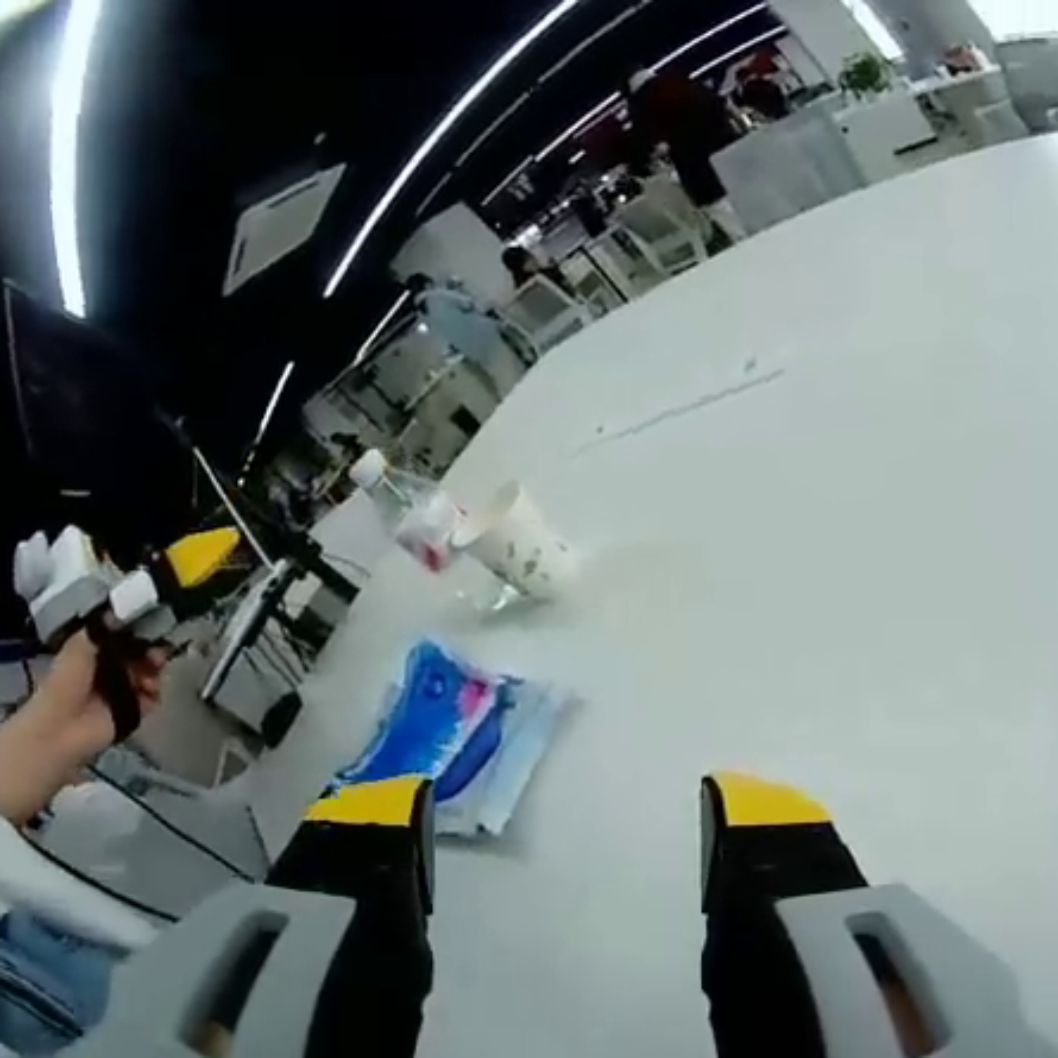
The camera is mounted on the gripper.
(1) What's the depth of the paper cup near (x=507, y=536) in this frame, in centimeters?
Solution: 36.2 cm
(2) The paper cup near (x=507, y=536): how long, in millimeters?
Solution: 88 mm
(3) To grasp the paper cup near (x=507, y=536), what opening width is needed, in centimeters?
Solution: 5.2 cm
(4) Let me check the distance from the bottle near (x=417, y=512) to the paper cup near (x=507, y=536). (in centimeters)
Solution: 8.6 cm
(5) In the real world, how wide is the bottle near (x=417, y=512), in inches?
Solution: 2.1 in
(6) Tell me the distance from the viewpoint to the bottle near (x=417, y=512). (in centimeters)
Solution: 39.5 cm
